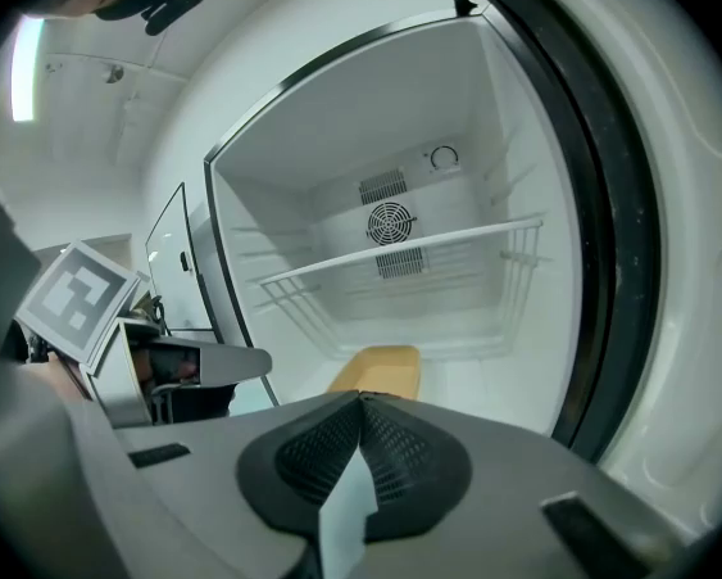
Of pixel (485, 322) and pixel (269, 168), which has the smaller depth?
pixel (269, 168)
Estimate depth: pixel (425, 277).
34.7 centimetres
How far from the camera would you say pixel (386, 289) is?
38.1 centimetres
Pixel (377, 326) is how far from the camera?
40.7 centimetres
